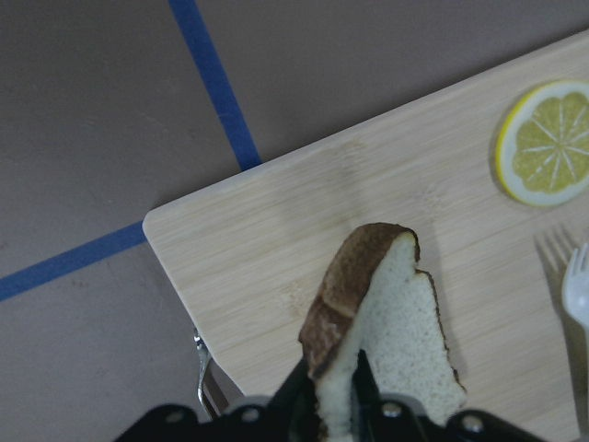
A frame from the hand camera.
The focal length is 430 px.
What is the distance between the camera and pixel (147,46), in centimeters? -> 17.1 cm
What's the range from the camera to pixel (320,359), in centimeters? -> 13.3 cm
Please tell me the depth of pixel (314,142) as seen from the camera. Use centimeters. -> 19.5 cm
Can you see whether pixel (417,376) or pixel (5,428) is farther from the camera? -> pixel (5,428)
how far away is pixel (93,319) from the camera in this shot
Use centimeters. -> 20.6 cm
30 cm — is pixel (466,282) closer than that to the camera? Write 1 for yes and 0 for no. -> 1
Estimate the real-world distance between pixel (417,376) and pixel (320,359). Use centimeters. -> 5.9 cm
